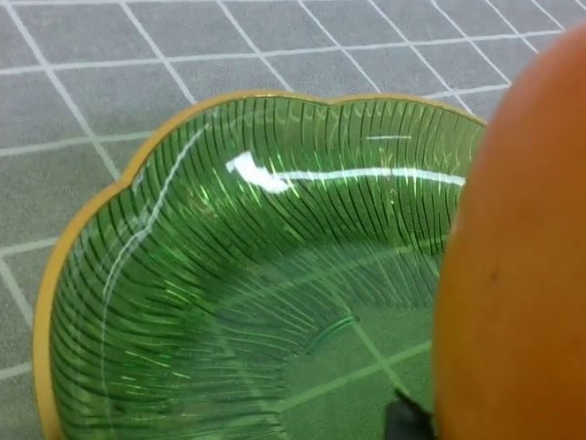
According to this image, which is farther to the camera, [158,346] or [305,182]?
[305,182]

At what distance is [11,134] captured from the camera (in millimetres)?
280

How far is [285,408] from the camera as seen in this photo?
10.03 inches

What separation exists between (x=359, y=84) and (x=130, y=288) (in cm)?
20.5

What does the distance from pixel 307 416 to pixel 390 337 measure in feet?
0.173

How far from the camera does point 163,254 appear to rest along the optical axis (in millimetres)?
246

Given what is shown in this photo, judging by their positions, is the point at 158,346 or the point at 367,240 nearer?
the point at 158,346

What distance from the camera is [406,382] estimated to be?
284 mm

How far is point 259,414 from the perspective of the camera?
24.8 centimetres

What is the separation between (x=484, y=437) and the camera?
0.275ft

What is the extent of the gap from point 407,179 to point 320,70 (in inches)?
4.11

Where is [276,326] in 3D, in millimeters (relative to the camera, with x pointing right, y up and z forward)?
(-6, -37, 271)

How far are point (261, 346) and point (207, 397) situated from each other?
0.100 feet

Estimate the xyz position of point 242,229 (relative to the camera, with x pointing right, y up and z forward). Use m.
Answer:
(-0.017, -0.003, 0.274)

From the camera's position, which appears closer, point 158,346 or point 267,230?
point 158,346

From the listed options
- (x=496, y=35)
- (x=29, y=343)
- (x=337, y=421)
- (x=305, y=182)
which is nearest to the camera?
(x=29, y=343)

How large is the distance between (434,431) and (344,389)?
0.576 ft

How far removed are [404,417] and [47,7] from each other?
0.283m

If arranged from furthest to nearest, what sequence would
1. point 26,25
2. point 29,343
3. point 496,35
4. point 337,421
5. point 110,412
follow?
point 496,35 > point 26,25 > point 337,421 > point 29,343 > point 110,412

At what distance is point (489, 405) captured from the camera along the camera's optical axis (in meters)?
0.083

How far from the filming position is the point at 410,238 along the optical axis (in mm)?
318

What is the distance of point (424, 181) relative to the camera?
313 mm

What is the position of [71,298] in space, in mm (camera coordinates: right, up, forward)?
(-56, -20, 204)
